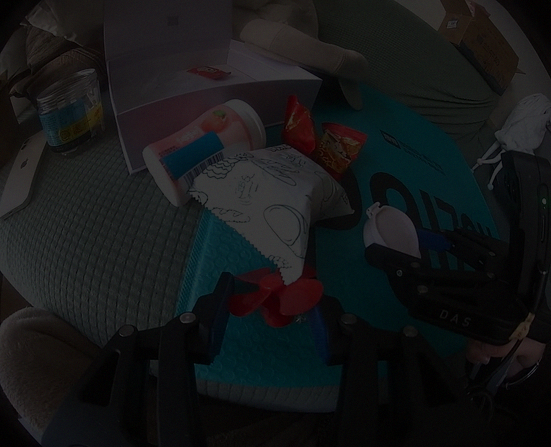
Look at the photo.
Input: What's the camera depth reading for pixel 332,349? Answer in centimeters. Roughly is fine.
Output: about 6 centimetres
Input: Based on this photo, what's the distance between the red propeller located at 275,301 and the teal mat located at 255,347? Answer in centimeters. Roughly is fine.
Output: about 3 centimetres
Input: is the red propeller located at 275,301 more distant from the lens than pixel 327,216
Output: no
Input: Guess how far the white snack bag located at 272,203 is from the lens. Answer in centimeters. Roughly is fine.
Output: about 11 centimetres
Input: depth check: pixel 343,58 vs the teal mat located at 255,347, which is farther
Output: pixel 343,58
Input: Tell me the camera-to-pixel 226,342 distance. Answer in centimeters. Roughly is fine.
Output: about 10 centimetres
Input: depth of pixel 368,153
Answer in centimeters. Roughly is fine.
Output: about 25 centimetres
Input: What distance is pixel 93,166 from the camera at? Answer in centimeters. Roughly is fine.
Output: about 14 centimetres
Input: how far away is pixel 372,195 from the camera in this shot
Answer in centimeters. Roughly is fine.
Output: about 21 centimetres
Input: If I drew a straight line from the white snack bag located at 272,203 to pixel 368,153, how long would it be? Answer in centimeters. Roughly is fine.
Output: about 21 centimetres
